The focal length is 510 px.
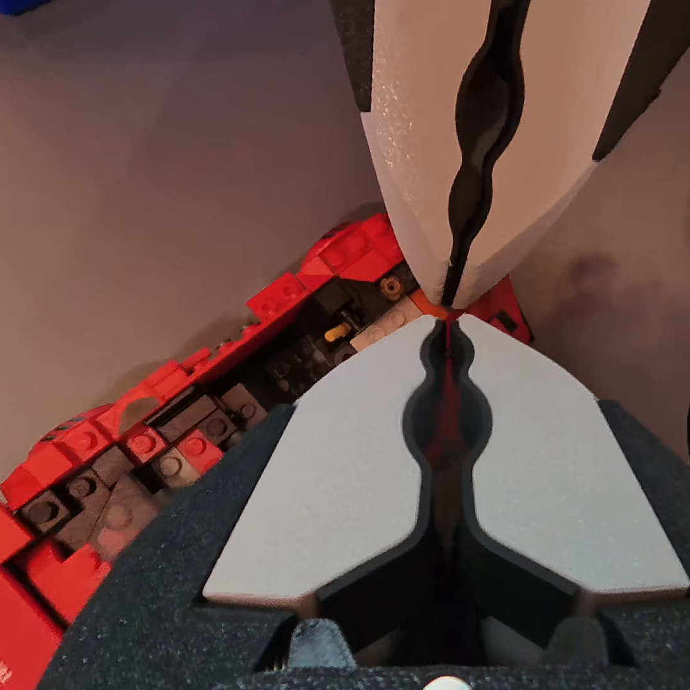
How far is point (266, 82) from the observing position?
0.193 meters

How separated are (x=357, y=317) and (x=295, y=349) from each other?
2.6cm

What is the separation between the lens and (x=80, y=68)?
192 millimetres

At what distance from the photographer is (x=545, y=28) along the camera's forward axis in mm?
110

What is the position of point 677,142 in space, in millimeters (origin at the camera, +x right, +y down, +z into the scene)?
(142, -86, 194)

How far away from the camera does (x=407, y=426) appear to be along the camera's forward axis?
0.295 ft

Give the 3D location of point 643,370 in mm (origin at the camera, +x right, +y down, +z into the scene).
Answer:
(115, 10, 176)

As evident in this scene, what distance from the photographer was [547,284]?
0.595ft

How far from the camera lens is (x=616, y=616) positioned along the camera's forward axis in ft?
0.182

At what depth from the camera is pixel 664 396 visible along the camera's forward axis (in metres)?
0.174

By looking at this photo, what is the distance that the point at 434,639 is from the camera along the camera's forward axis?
0.157m

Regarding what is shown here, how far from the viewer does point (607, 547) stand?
63 millimetres

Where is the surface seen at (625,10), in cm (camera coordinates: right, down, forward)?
(6.3, -7.5, 10.5)
